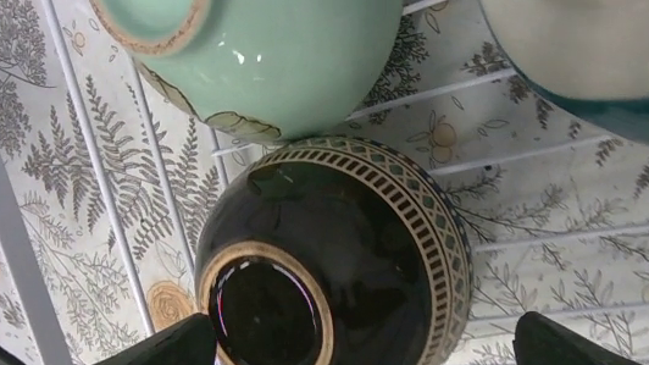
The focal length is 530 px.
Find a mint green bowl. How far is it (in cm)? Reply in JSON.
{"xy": [256, 37], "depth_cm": 16.2}
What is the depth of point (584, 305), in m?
0.217
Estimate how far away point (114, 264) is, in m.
0.322
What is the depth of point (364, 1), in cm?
17.4
